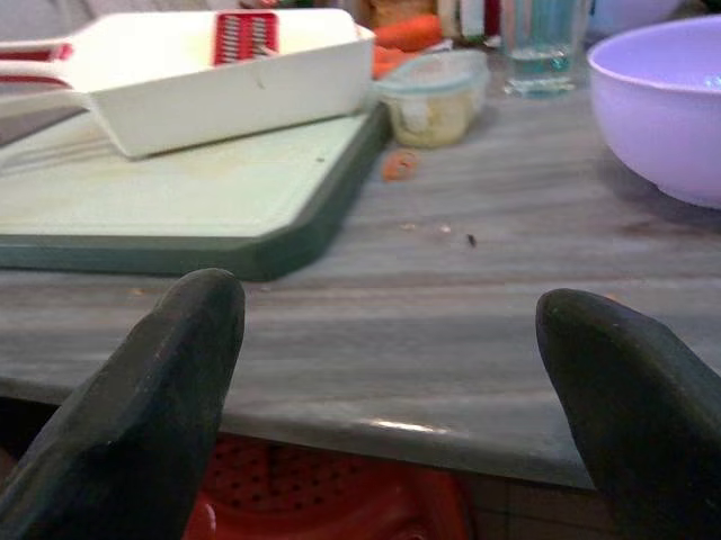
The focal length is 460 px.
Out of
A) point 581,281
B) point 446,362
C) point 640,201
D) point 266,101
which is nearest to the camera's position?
point 446,362

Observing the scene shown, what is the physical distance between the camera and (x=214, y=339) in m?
0.081

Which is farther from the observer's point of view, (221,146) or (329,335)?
(221,146)

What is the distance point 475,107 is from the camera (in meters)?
0.307

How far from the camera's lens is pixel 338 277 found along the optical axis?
20.7 cm

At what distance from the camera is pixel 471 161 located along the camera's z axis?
290 millimetres

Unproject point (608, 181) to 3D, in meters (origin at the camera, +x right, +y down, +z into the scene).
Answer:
(0.130, -0.047, 0.243)

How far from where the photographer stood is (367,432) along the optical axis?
0.145 m

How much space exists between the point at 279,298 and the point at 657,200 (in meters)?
0.186

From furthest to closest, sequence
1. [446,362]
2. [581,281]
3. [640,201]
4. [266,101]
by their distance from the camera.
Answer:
[266,101] → [640,201] → [581,281] → [446,362]

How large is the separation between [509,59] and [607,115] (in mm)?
212

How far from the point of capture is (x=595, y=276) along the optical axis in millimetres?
184

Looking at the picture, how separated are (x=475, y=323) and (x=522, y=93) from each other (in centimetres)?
28.2

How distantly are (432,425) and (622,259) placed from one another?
0.113 m

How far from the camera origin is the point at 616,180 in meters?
0.243

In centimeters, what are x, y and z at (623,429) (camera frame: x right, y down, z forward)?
(4.1, 2.5, 7.2)

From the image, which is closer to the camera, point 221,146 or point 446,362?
point 446,362

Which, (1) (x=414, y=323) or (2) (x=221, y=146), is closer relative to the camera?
(1) (x=414, y=323)

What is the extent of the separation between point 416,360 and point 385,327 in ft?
0.068

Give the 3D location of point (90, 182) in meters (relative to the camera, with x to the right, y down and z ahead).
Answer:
(-0.183, -0.058, 0.303)

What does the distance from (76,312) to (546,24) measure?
39.3cm

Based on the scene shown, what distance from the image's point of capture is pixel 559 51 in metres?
0.371

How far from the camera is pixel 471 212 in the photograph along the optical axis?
0.787 ft
